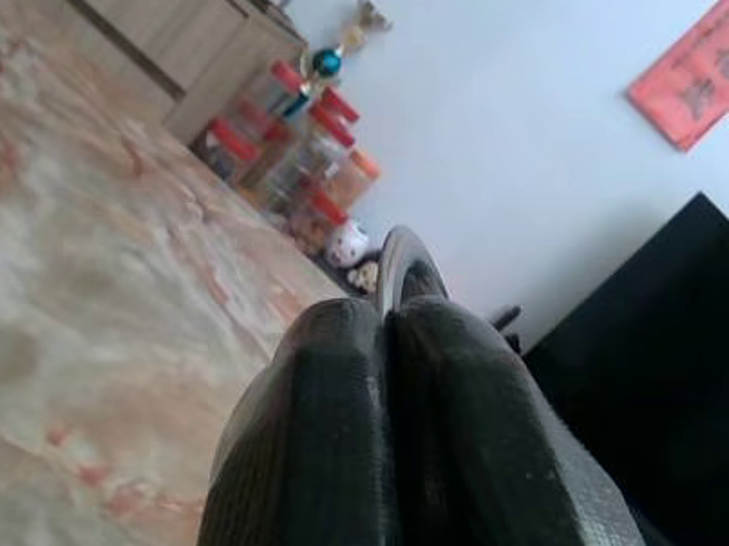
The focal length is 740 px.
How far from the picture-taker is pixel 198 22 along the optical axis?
1101 mm

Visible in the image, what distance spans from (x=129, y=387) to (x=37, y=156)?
0.230 meters

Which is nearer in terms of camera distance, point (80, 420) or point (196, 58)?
point (80, 420)

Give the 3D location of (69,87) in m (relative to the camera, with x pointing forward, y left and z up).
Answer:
(0.698, 0.284, 0.179)

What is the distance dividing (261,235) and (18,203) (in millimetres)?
369

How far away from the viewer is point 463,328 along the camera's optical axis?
0.272 feet

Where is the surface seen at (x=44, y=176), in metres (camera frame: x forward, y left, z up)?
(0.504, 0.223, 0.068)

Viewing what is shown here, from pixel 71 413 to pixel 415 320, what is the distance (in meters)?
0.290

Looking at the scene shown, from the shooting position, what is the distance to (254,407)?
0.072 m

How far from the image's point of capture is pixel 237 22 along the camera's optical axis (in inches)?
43.28

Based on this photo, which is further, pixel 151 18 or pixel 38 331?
pixel 151 18

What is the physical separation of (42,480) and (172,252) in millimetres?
304

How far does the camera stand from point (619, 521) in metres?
0.064

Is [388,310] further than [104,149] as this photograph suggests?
No

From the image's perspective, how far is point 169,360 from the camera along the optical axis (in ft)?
1.438

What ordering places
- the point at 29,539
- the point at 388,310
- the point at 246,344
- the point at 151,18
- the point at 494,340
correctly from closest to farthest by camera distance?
the point at 494,340, the point at 388,310, the point at 29,539, the point at 246,344, the point at 151,18

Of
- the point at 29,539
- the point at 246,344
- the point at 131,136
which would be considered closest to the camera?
the point at 29,539

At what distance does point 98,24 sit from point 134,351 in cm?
85.4

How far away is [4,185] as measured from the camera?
45.3 cm

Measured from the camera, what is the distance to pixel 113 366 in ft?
1.276

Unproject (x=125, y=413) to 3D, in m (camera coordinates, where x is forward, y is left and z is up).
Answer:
(0.365, 0.120, -0.070)

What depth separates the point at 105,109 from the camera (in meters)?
0.732

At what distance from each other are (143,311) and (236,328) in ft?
0.335
